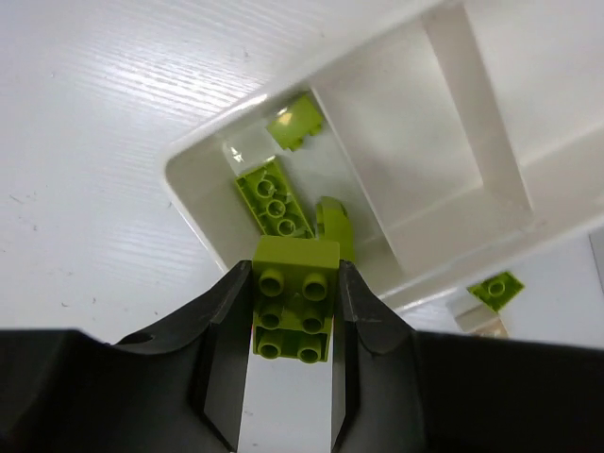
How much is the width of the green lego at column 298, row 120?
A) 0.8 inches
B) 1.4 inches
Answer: A) 0.8 inches
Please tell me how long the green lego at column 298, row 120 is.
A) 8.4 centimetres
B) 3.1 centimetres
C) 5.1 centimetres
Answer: B) 3.1 centimetres
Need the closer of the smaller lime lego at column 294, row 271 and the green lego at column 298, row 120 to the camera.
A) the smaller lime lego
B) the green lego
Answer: A) the smaller lime lego
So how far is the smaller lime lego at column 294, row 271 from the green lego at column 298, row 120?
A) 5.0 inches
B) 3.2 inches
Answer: A) 5.0 inches
